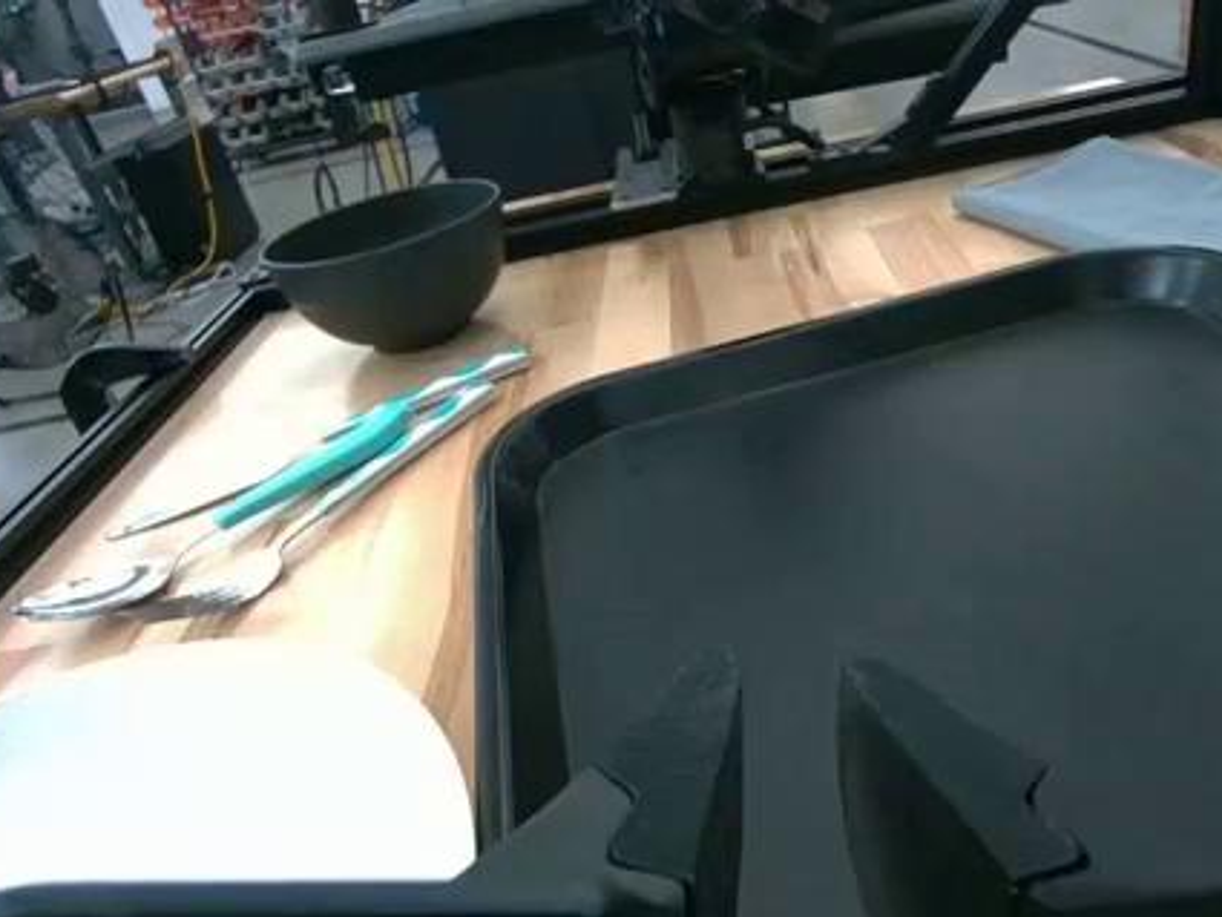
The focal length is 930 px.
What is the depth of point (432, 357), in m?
0.574
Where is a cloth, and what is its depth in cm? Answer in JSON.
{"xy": [1114, 196], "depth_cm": 53.8}
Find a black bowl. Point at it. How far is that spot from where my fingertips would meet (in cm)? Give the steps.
Where the fingertips would meet: pixel (790, 688), depth ~ 11.0 cm
Black bowl: pixel (386, 268), depth ~ 53.0 cm
Forward = object depth - fingertip depth = 53.0 - 11.0 = 42.0 cm
Right of the fingertips ~ -19.1 cm
Down from the fingertips ~ -16.6 cm
Distance = sqrt(forward**2 + right**2 + down**2) = sqrt(42.0**2 + (-19.1)**2 + (-16.6)**2) = 49.0 cm
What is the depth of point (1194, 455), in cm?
35.3
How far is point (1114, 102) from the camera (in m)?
0.675
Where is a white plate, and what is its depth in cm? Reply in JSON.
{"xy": [231, 760], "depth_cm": 31.6}
